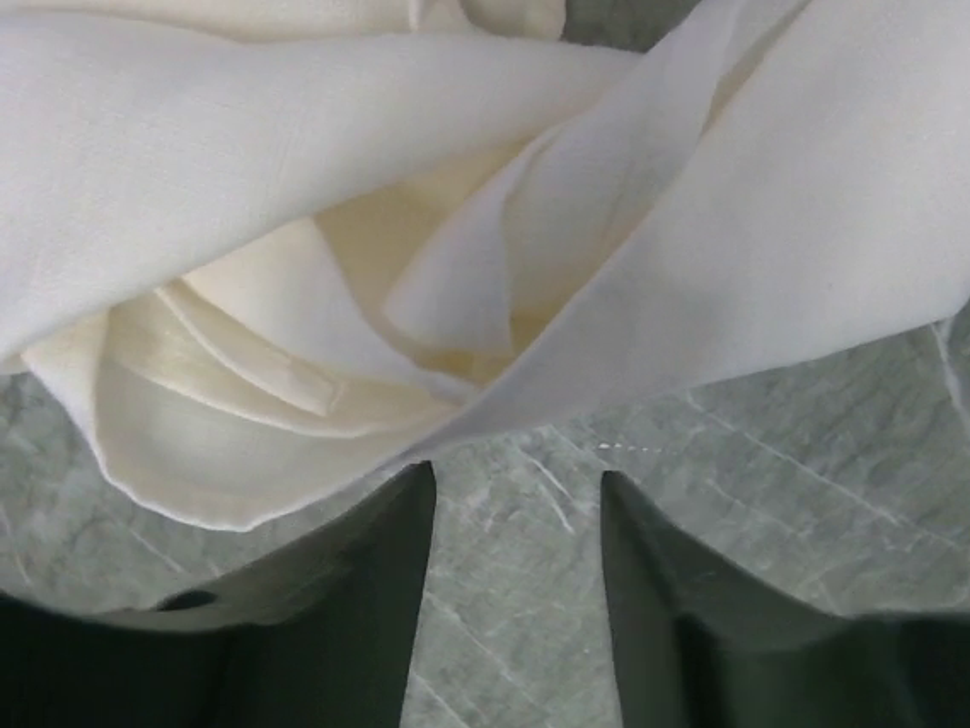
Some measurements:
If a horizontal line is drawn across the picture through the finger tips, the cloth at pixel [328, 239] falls above it.
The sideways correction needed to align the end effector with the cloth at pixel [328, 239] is 3.8 centimetres to the left.
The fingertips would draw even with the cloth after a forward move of 2.9 centimetres.
